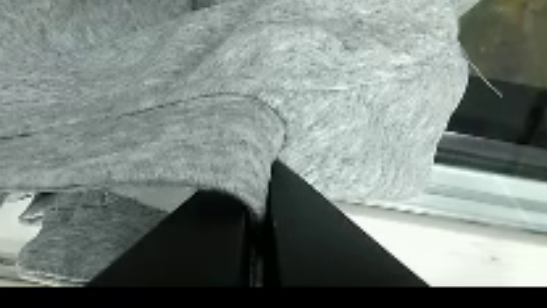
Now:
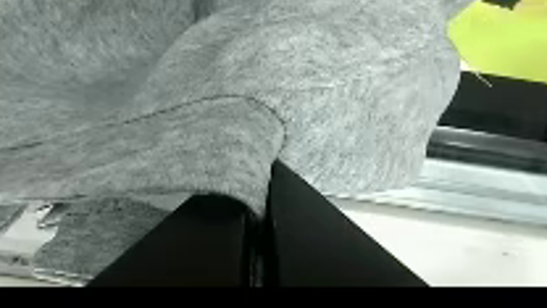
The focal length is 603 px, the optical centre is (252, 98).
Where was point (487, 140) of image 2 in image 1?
[464, 144]
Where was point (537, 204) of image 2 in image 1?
[512, 206]
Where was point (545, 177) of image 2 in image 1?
[519, 180]
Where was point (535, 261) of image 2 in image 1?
[509, 263]
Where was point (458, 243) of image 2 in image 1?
[436, 246]
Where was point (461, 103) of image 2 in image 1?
hidden
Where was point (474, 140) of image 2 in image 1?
[452, 144]
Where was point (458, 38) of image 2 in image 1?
hidden
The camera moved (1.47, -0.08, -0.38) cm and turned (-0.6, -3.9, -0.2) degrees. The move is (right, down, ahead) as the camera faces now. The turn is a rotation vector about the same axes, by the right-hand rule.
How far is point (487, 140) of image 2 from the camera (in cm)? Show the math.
Same point in image 1: (464, 144)
Lens distortion: small
Corrected for the turn = (464, 144) rotated by (0.6, 3.9, 0.2) degrees = (511, 140)
Disparity in x = 511 − 487 = 24 px
Pixels from centre = 511 − 252 = 259 px
Depth = (focal length × move right − pixels from centre × move ahead) ÷ disparity = (603 × 1.47 − 259 × (-0.38)) ÷ 24 = (886.41 − (-98.42)) ÷ 24 = 984.83 ÷ 24 = 41.0 cm
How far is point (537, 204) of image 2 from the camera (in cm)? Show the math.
Same point in image 1: (512, 206)
Lens distortion: small
Corrected for the turn = (512, 206) rotated by (0.6, 3.9, 0.2) degrees = (561, 204)
Disparity in x = 561 − 537 = 24 px
Pixels from centre = 561 − 252 = 309 px
Depth = (focal length × move right − pixels from centre × move ahead) ÷ disparity = (603 × 1.47 − 309 × (-0.38)) ÷ 24 = (886.41 − (-117.42)) ÷ 24 = 1003.83 ÷ 24 = 41.8 cm
